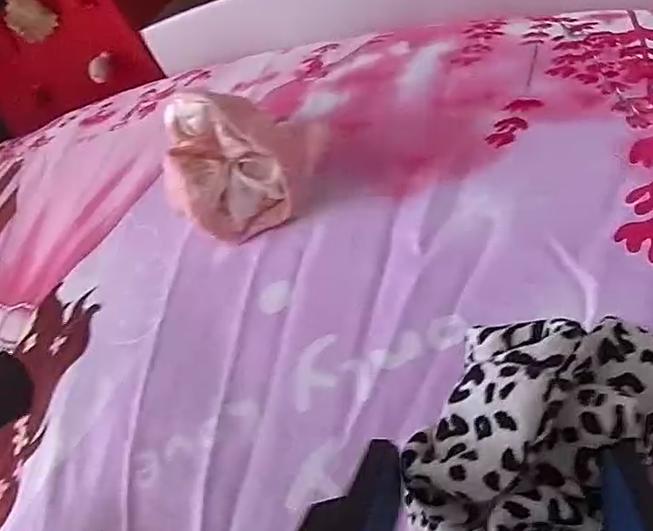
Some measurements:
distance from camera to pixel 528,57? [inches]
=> 9.6
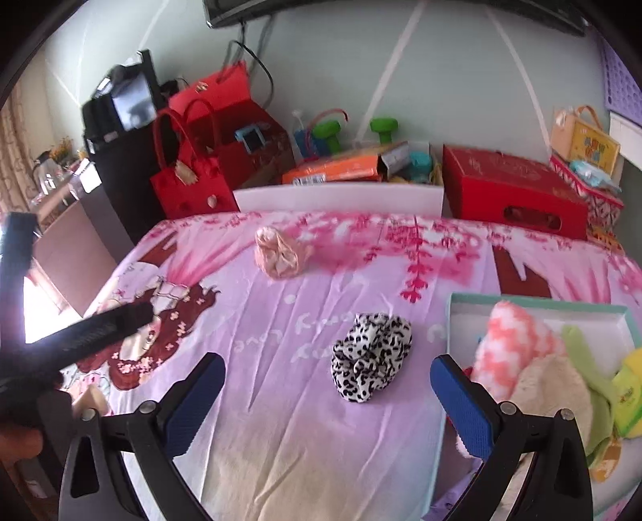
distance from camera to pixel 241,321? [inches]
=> 10.5
